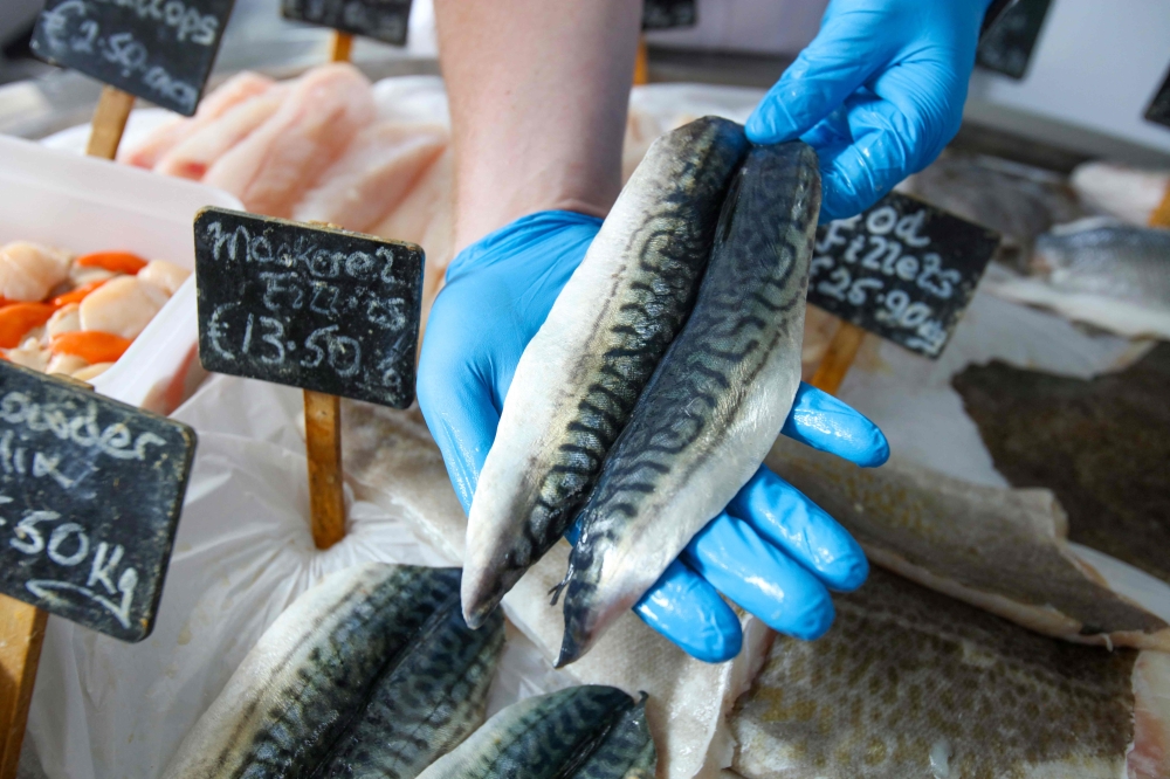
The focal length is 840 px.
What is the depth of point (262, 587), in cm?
36.0
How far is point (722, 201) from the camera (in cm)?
32.0
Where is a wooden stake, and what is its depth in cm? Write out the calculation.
Position in the image: (324, 467)
Opposite edges: (321, 392), (329, 546)
Size in pixels = sqrt((329 - 321)^2 + (546 - 392)^2) = 154 px
Real size ≈ 6.8 cm
Distance = focal length * real size / size in pixels = 840 * 6.8 / 154 = 37.1 cm
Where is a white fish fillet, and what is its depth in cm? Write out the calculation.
Position in the image: (296, 140)
Opposite edges: (238, 197), (364, 76)
Size in pixels = sqrt((364 - 238)^2 + (197 - 76)^2) = 175 px
Real size ≈ 11.3 cm
Distance = focal length * real size / size in pixels = 840 * 11.3 / 175 = 54.2 cm
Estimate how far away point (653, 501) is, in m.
0.248
